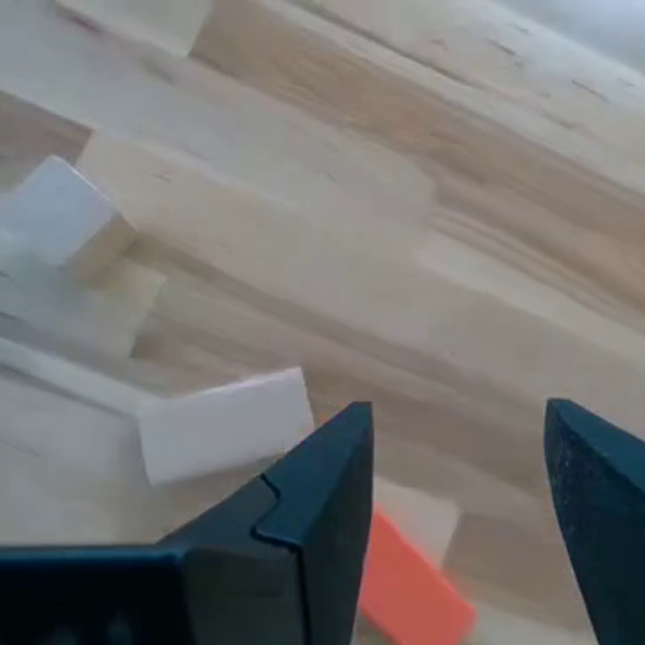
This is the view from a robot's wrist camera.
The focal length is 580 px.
Query: Suppose the plain wood block at (x=217, y=429) is slid to the left in the camera's view while the gripper stays still. Relative to the gripper, is the plain wood block at (x=217, y=429) moving away from it or toward it?
a) away from it
b) toward it
Result: a) away from it
Query: Taking max over x of the image's centre point and the plain wood block at (x=217, y=429), which would be picked, the centre or the object?
a) the object
b) the centre
Result: b) the centre
